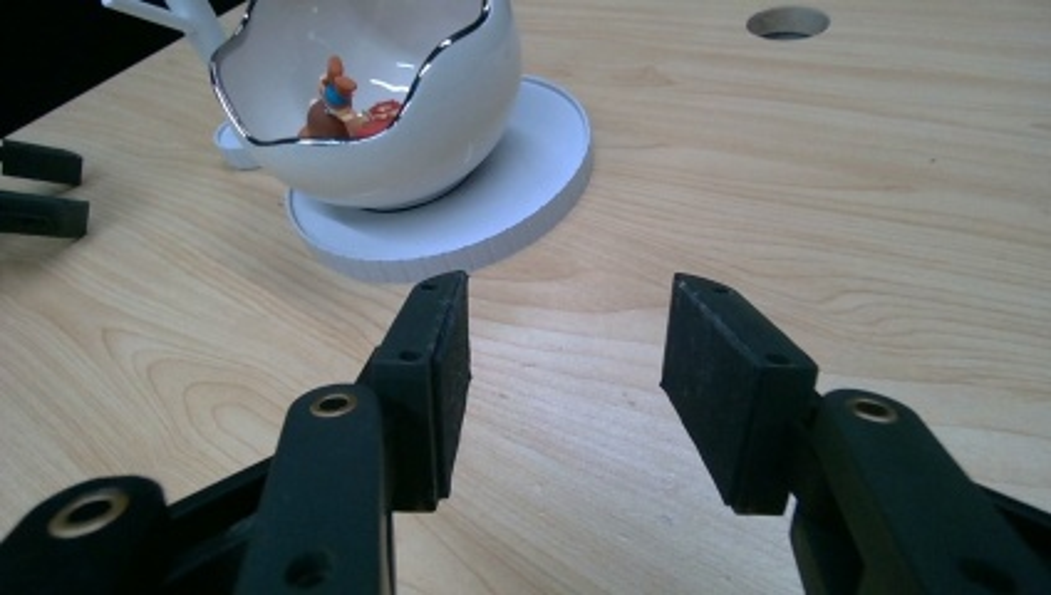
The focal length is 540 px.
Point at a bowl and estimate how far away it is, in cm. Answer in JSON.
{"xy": [435, 85], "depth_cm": 20.3}
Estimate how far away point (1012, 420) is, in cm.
16.6
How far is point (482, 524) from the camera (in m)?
0.173
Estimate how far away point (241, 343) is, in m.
0.245
